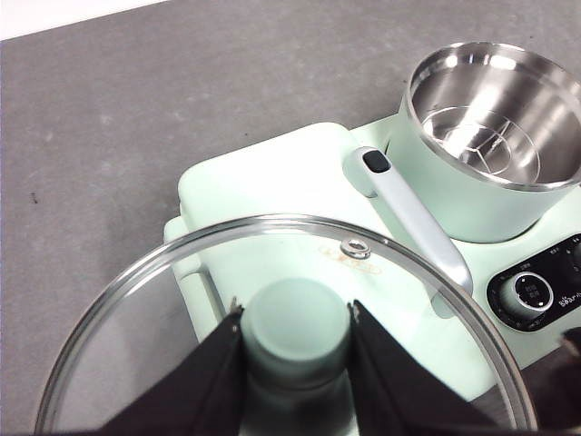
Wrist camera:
Estimate how far from the lens the lid knob is. Measure in mm. Return JSON. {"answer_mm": 107}
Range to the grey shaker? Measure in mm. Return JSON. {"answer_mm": null}
Estimate how far from the lens the surface at (311, 47) is. Measure in mm. Return JSON. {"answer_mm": 574}
please estimate depth for the surface at (291, 280)
Measure in mm. Return JSON. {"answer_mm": 116}
